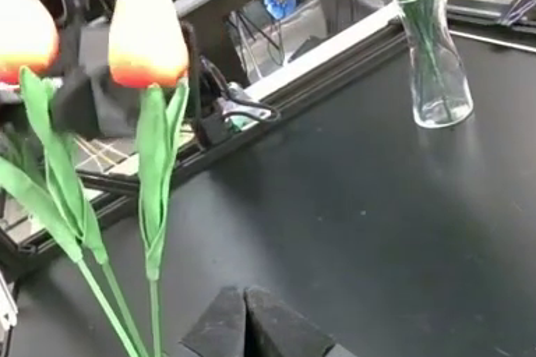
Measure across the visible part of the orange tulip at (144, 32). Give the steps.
Actual span: about 2.7 cm
Edges: (109, 32), (182, 32)
Span in the image = 182 - 109 = 73 px
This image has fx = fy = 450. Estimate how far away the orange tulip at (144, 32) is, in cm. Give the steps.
Depth = focal length * actual span / span in the image = 450 * 2.7 / 73 = 16.6 cm
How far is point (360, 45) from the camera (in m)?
0.710
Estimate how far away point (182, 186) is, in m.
0.670
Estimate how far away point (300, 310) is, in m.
0.403
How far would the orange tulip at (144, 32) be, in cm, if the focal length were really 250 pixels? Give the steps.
Depth = focal length * actual span / span in the image = 250 * 2.7 / 73 = 9.2 cm
